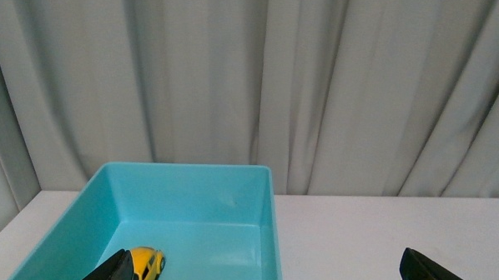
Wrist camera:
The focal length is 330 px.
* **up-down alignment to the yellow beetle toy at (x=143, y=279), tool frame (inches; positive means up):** -8
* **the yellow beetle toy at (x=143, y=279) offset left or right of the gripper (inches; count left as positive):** 4
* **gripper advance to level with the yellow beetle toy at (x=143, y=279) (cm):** 19
